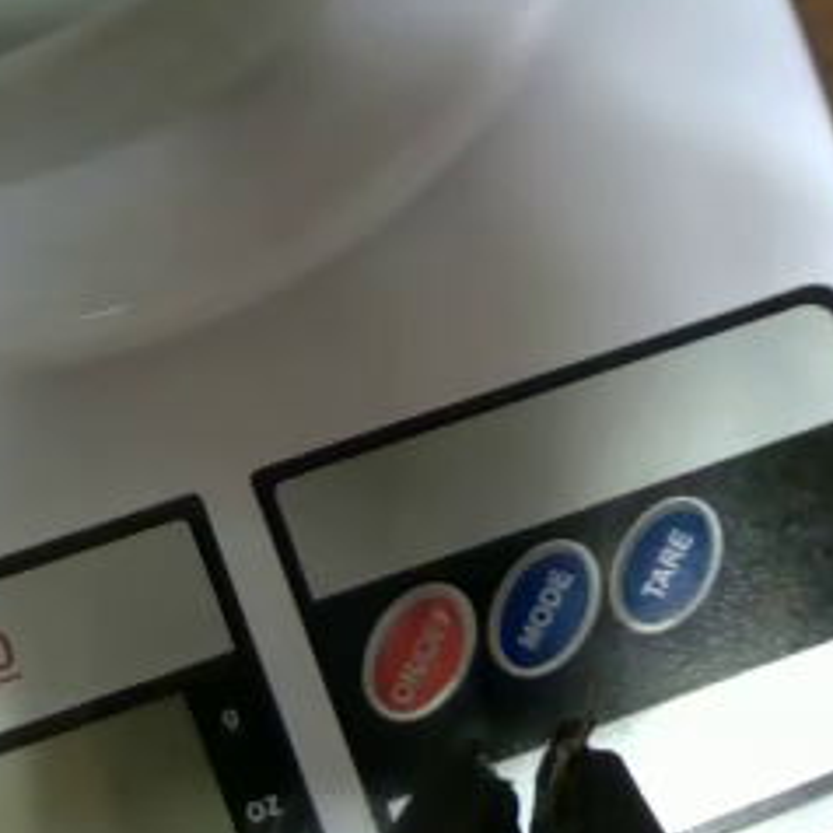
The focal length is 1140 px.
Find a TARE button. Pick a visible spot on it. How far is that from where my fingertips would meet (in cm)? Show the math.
Where the fingertips would meet: at (528, 819), depth: about 9.5 cm
TARE button: at (673, 544), depth: about 12.6 cm
Forward = object depth - fingertip depth = 12.6 - 9.5 = 3.1 cm
Right of the fingertips: about 1.6 cm
Down from the fingertips: about -2.0 cm
Total distance = sqrt(forward^2 + right^2 + down^2) = sqrt(3.1^2 + 1.6^2 + (-2.0)^2) = 4.0 cm
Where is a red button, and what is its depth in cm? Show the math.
Location: (425, 638)
Opposite edges: (420, 589), (420, 715)
Size in pixels = 715 - 589 = 126 px
Physical size: about 1.4 cm
Depth = focal length * physical size / size in pixels = 1140 * 1.4 / 126 = 12.7 cm
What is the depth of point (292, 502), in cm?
11.9
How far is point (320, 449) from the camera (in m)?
0.120
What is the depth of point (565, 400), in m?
0.123
